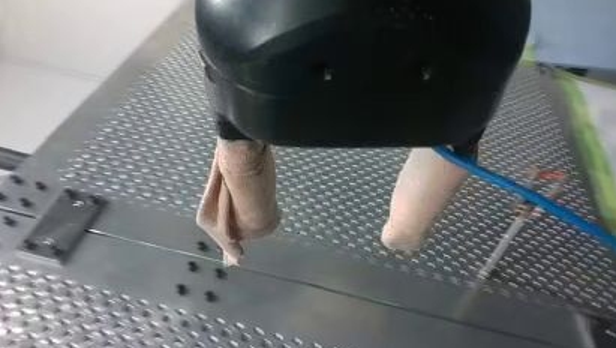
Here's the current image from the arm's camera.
(1) Tell me the distance between the camera and the surface at (x=456, y=261). Roughly is fine.
Solution: 56 cm.
(2) In this picture, how far from the camera is the surface at (x=257, y=275)? Roughly is fine.
Solution: About 50 cm.
(3) What's the z-distance of the surface at (x=29, y=123) from the camera? Roughly is fine.
Solution: Close to 161 cm.
(4) How far is the surface at (x=372, y=326) located from the surface at (x=456, y=261)? Roughly is fine.
Solution: About 15 cm apart.
(5) Which of the surface at (x=71, y=47) and the surface at (x=484, y=323) is the camera farther from?
Solution: That's the surface at (x=71, y=47).
(6) At what distance from the camera does the surface at (x=99, y=144) appear? Roughly is fine.
Solution: Roughly 62 cm.
(7) Please verify whether the lens is less than 20 cm from the surface at (x=372, y=326).
Solution: Nope
(8) Distance, the surface at (x=71, y=47) to the surface at (x=257, y=275)? Roughly is fine.
Solution: 164 cm
